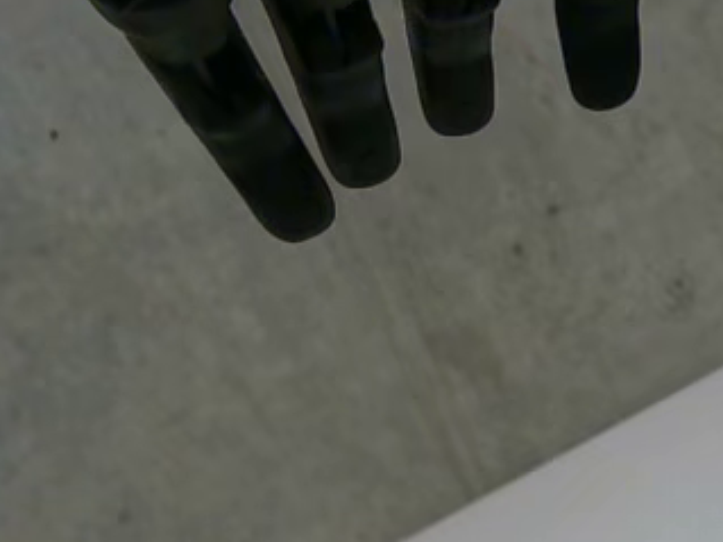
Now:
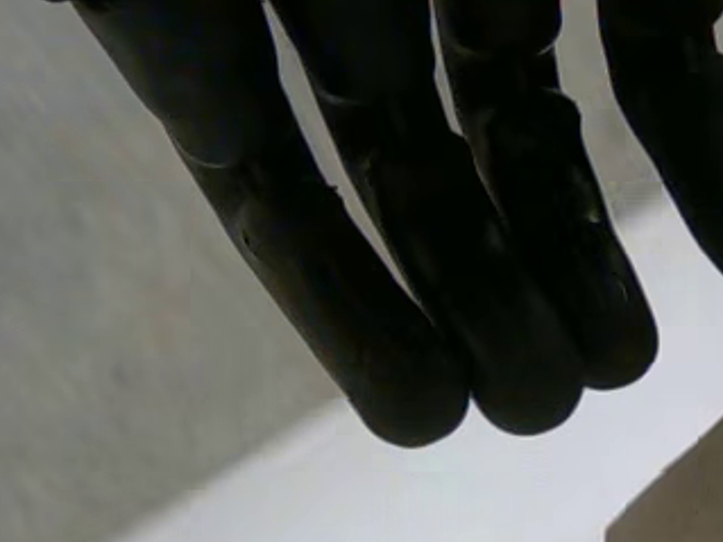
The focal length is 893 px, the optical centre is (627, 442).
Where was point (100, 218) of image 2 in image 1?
[131, 346]
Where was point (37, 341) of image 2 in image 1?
[42, 473]
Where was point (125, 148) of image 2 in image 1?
[169, 275]
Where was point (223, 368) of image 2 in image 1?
[241, 514]
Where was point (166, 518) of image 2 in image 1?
out of view
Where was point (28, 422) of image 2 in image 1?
out of view
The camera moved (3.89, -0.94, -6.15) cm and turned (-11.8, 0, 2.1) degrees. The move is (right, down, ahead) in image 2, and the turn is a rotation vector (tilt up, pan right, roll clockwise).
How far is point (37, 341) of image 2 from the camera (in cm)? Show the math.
Match in image 1: (42, 473)
Lens distortion: too large to triangulate
Depth ≈ 56.8 cm
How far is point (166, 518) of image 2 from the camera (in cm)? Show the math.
Match in image 1: out of view, so can't triangulate
Depth ≈ 62.6 cm
